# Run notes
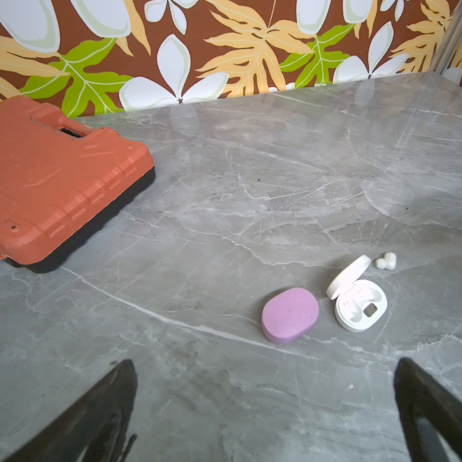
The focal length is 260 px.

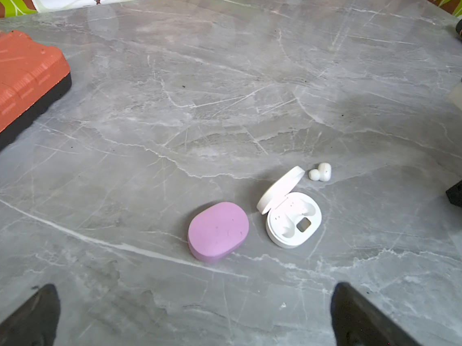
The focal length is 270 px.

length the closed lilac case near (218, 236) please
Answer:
0.061 metres.
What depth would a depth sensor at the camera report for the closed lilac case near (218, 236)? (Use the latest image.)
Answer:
0.245 metres.
